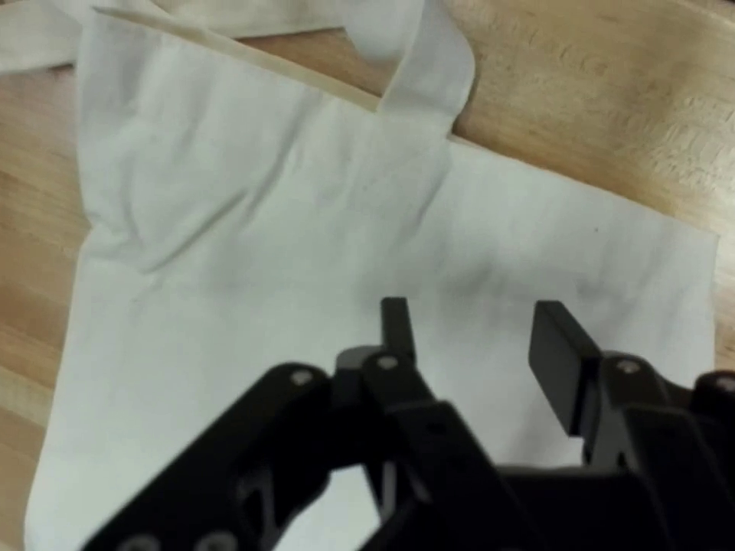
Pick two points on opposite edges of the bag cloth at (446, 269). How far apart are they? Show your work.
Physical span ≈ 21.6 cm
Edge pixels: (75, 278), (712, 263)
Span in the image = √((712 - 75)² + (278 - 263)²) = 637 px
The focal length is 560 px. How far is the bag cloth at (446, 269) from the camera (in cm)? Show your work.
Distance = focal length × physical span / span in the image = 560 × 21.6 / 637 = 19.0 cm
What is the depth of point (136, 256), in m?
0.206
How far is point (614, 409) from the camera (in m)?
0.106
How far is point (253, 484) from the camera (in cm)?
9.0
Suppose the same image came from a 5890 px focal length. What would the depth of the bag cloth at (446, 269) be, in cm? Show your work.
Distance = focal length × physical span / span in the image = 5890 × 21.6 / 637 = 199.7 cm
